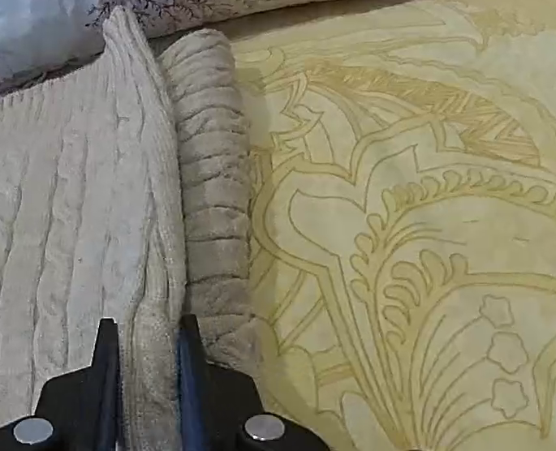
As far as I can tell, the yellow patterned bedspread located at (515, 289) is 5.6 inches from the camera.
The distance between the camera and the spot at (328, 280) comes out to 6.2 inches.
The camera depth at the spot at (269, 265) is 6.4 inches.
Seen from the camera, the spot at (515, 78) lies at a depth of 7.7 inches.
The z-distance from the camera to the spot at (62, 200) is 6.7 inches.
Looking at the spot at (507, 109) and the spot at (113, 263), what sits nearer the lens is the spot at (113, 263).
